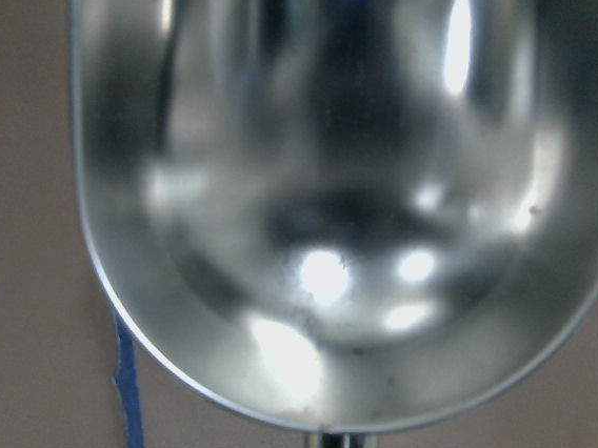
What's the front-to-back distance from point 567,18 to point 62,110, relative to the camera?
55 mm, approximately.

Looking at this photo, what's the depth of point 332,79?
Approximately 112 mm.

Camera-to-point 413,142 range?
115 mm from the camera.

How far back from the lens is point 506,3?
Depth: 109 mm.

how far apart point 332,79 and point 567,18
Best guess: 53 mm.

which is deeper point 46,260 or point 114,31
That would be point 46,260.

